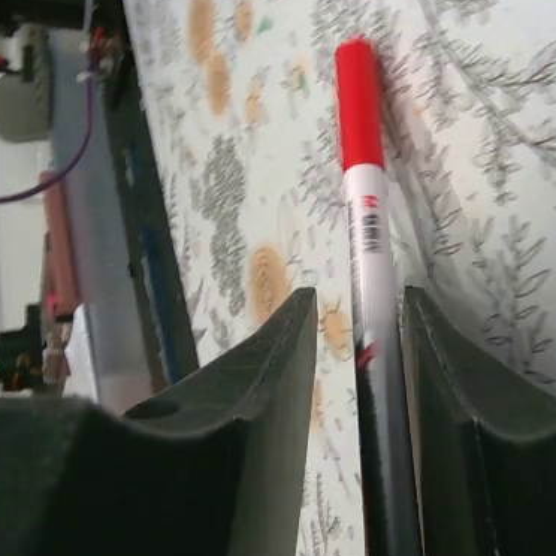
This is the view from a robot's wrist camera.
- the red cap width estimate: 0.011 m.
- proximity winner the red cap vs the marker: The marker.
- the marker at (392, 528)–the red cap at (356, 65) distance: 0.113 m.
